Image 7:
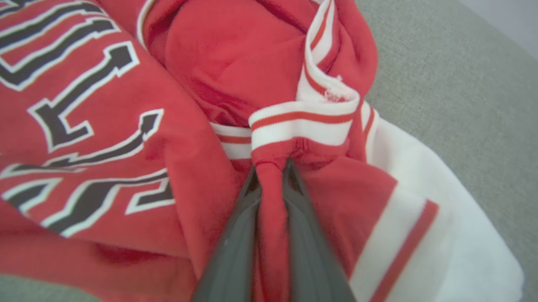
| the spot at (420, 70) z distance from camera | 0.15 m |
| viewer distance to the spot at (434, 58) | 0.16 m |
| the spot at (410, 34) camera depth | 0.16 m |
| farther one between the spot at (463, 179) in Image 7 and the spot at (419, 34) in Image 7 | The spot at (419, 34) in Image 7 |
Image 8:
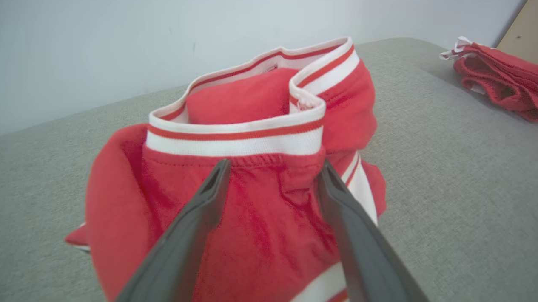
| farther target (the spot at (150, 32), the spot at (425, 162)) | The spot at (150, 32) |
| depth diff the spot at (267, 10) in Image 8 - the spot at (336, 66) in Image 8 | 0.33 m |
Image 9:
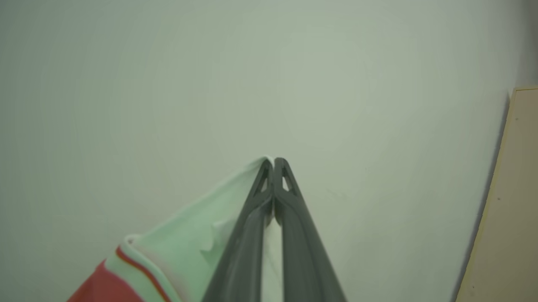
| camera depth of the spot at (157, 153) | 0.39 m |
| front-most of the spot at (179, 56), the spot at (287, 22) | The spot at (179, 56) |
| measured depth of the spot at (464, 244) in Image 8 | 0.14 m |
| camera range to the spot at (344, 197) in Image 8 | 0.08 m |
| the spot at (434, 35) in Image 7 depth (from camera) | 0.17 m |
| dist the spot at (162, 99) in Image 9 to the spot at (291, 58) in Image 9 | 0.29 m |
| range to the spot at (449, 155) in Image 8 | 0.19 m |
